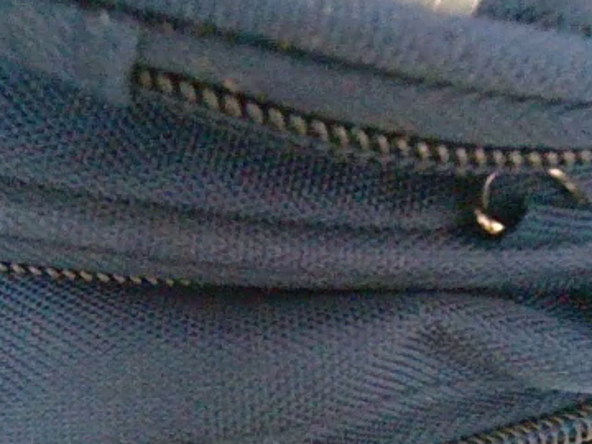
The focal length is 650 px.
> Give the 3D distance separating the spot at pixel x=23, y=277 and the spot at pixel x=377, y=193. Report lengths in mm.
Just about 37 mm.
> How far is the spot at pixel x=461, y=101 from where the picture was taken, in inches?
Its depth is about 2.2 in.
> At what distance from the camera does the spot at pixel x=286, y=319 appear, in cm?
6.8 cm from the camera.
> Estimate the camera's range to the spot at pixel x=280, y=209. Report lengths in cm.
Roughly 6.2 cm.
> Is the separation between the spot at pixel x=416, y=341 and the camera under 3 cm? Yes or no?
No
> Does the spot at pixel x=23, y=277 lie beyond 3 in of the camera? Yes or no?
No
